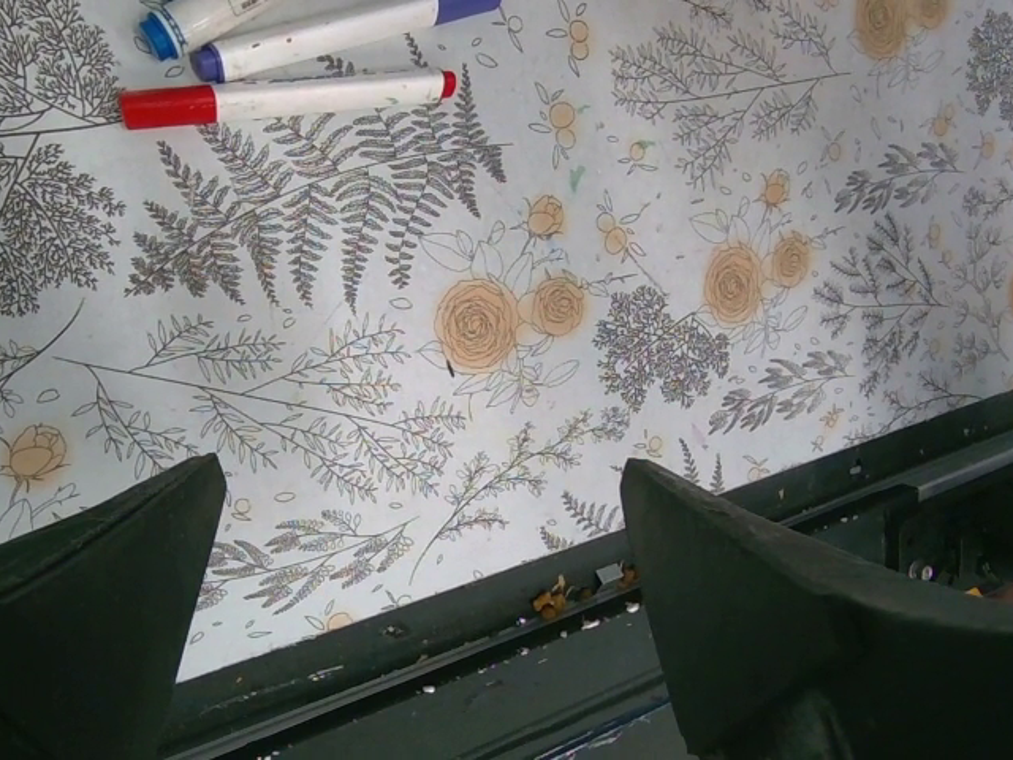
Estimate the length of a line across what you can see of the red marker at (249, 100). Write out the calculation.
Physical size ≈ 12.2 cm
Edges: (121, 112), (456, 81)
Size in pixels = √((456 - 121)² + (112 - 81)²) = 336 px
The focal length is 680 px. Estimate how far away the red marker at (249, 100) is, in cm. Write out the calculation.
Distance from the camera = focal length × physical size / size in pixels = 680 × 12.2 / 336 = 24.7 cm
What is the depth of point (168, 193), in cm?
23.8
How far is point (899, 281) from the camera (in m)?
0.394
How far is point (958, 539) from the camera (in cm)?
42.9
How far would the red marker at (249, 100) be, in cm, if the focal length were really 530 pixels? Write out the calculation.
Distance from the camera = focal length × physical size / size in pixels = 530 × 12.2 / 336 = 19.2 cm
